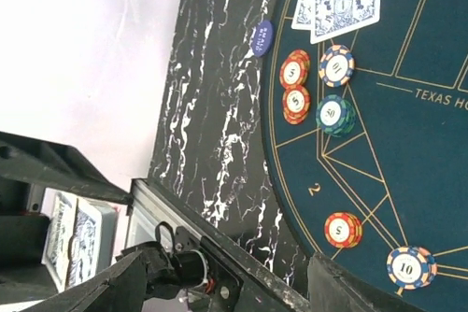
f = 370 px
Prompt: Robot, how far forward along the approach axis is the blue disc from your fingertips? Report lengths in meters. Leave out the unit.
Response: 0.430

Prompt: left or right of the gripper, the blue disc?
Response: right

